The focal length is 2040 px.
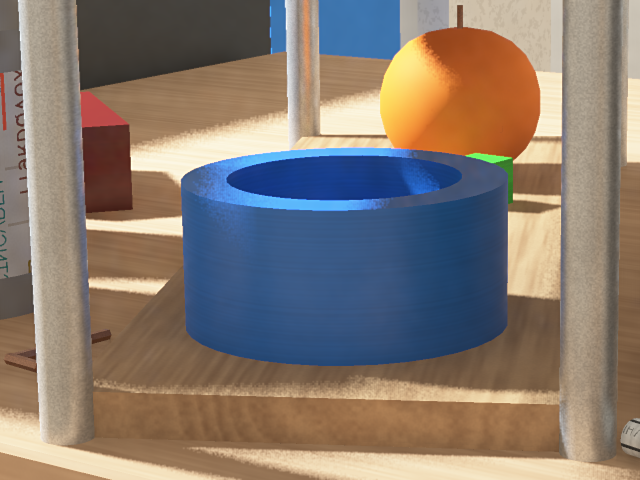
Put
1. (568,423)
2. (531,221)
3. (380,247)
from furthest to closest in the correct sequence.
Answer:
(531,221) → (380,247) → (568,423)

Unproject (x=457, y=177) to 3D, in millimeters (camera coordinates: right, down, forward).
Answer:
(45, -20, 665)

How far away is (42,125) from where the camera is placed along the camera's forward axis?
0.571 meters

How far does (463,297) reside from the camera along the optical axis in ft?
2.052

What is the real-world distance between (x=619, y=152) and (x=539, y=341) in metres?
0.102

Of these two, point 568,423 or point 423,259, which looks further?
point 423,259

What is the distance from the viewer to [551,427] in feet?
1.889

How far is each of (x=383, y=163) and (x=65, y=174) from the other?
0.150 m

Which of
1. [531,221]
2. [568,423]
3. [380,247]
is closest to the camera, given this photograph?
[568,423]

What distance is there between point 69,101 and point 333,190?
147 mm

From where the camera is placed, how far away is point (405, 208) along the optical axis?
0.608 m

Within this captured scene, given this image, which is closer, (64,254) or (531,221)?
(64,254)

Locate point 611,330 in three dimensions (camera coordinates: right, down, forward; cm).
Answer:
(8.0, 2.5, 56.2)

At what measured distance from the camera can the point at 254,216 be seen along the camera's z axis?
2.012 ft

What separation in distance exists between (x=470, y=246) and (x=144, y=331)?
0.367 feet

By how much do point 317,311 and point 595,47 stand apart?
0.411 ft

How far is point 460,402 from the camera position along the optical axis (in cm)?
57.8

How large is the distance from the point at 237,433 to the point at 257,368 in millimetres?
30

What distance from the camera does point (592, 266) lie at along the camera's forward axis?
1.823ft

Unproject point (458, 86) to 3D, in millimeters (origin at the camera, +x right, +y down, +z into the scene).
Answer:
(59, -65, 865)

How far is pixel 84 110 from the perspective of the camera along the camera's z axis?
37.29 inches

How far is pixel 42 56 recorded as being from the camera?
1.857 feet

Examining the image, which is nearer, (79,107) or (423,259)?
(79,107)
